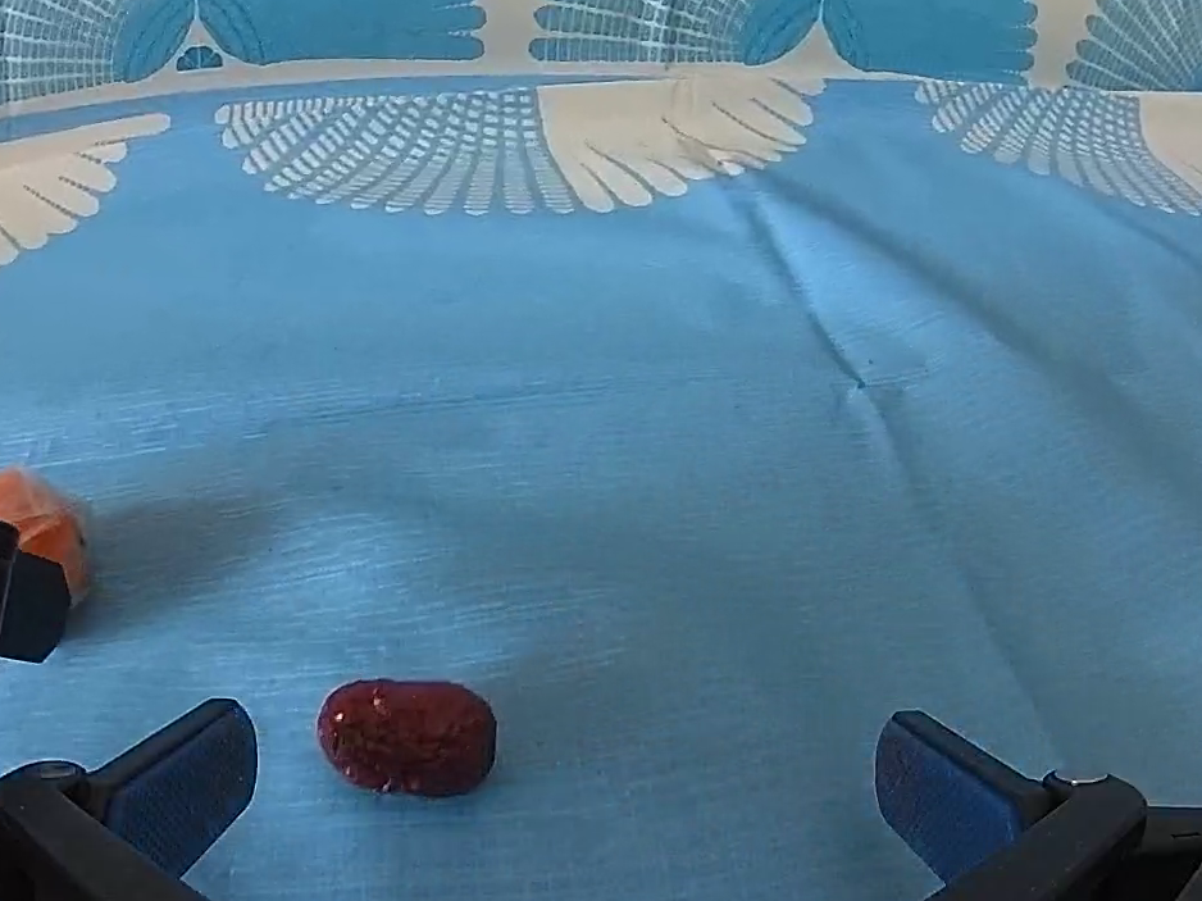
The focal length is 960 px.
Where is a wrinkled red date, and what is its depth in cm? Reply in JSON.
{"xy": [394, 737], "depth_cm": 15.6}
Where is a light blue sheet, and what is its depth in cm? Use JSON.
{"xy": [736, 471], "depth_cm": 22.4}
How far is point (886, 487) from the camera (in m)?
0.219
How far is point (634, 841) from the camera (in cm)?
15.4
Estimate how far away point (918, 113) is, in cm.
38.9
